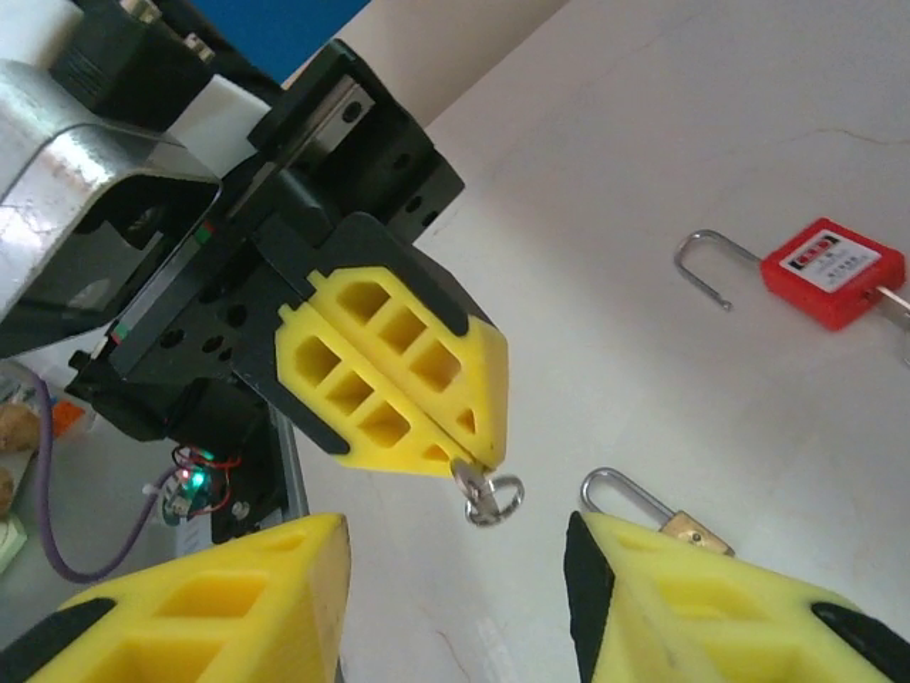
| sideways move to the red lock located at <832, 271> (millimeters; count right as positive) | 171 |
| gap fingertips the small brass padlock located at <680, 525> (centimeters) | 17.9 |
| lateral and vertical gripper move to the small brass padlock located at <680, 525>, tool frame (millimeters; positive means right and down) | 95, 105 |
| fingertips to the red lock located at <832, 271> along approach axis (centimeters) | 17.4 |
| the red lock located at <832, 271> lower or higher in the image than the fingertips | higher |
